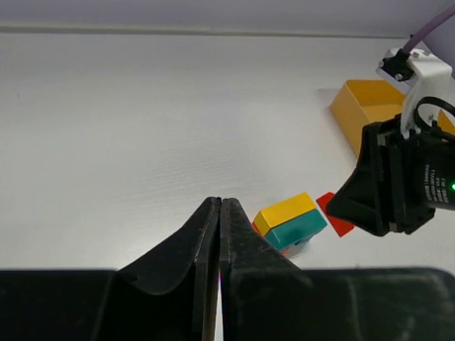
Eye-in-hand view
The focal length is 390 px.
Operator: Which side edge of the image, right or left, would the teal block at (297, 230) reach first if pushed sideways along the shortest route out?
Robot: right
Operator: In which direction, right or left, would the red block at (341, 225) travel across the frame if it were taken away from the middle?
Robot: right
